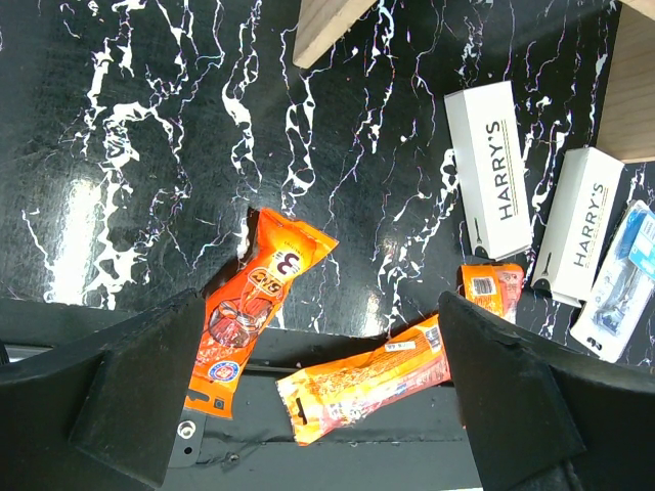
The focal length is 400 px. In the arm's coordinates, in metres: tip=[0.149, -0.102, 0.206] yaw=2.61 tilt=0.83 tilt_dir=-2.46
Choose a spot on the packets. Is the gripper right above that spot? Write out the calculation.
Packets: at (251, 307)
Going straight down, the gripper lands at: (240, 249)
Offset right in the picture ≈ 0.002 m
Offset up in the picture ≈ -0.042 m
Picture right, in the arm's axes = (cos(yaw), sin(yaw)) = (cos(2.61), sin(2.61)) = (-0.862, 0.507)
Picture up, in the arm's axes = (-sin(yaw), cos(yaw)) = (-0.507, -0.862)
Move = offset right × picture right + offset up × picture up = 0.002 × (-0.862, 0.507) + (-0.042) × (-0.507, -0.862) = (0.020, 0.037) m
Target = tip + move = (0.149, -0.102) + (0.020, 0.037) = (0.169, -0.065) m
Length of the move = √(0.020² + 0.037²) = 0.042 m
Lined up (within 0.02 m)? 0.042 ≥ 0.02, so no
